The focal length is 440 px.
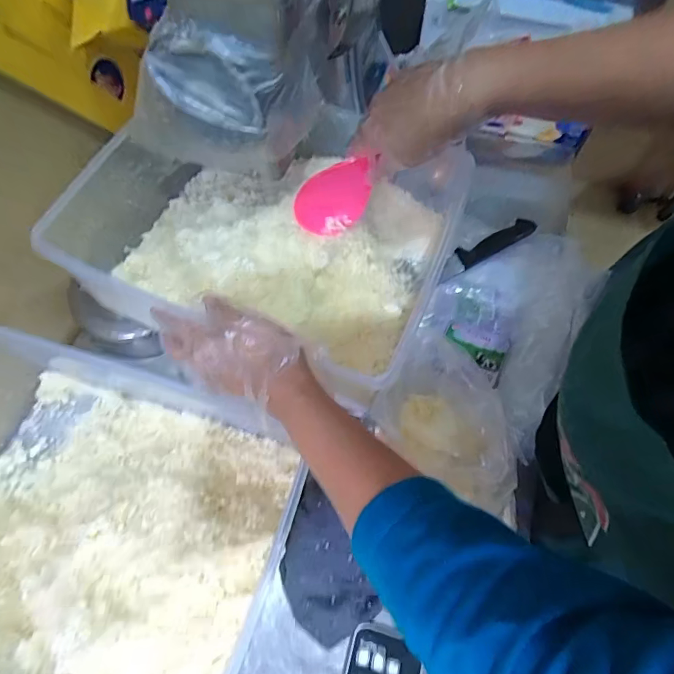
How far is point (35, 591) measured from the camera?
1.280ft

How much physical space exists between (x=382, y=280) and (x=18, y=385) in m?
0.434

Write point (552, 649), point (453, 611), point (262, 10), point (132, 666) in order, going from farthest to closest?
point (132, 666) → point (262, 10) → point (453, 611) → point (552, 649)

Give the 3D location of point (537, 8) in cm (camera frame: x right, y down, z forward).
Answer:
(27.3, -44.8, 59.5)

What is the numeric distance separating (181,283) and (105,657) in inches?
12.68

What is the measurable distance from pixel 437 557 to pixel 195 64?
1.169 feet

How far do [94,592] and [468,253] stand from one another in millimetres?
551

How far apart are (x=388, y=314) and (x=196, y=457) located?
0.827 ft

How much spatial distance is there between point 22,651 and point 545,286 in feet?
2.137

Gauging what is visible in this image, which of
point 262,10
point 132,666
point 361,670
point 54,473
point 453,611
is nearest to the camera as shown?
point 453,611

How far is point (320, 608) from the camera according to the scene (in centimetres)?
42.4

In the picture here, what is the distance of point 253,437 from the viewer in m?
0.464

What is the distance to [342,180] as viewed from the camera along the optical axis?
431 millimetres

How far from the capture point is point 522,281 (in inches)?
22.54

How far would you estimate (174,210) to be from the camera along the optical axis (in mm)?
559

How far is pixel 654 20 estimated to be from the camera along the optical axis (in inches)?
12.09

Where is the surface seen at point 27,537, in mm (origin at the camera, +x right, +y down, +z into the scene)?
(-307, 199, 433)

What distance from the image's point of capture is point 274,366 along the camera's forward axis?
0.316 metres

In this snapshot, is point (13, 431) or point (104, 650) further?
point (13, 431)

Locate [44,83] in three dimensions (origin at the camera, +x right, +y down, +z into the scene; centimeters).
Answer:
(-29.0, -25.1, 43.3)

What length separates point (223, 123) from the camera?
1.132 feet

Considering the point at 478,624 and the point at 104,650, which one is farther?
the point at 104,650
